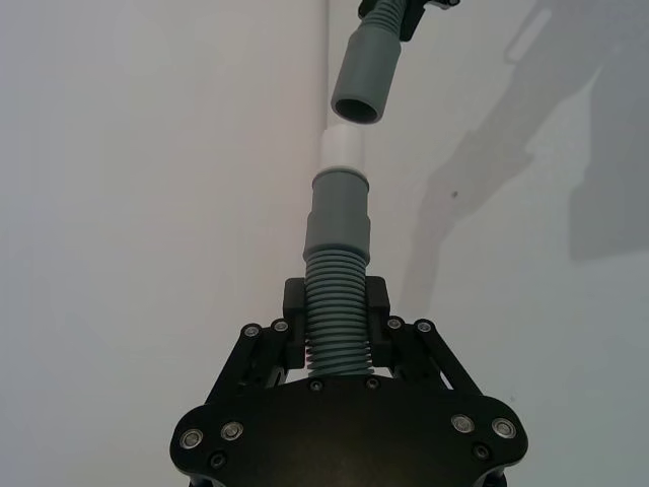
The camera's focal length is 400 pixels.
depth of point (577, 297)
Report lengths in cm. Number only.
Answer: 23.1
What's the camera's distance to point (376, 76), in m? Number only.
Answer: 0.181
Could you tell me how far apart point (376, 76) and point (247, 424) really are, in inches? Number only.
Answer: 6.0
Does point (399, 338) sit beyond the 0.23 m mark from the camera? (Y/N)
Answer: N
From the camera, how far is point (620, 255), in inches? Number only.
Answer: 8.8
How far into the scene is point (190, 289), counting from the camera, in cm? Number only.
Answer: 40.0
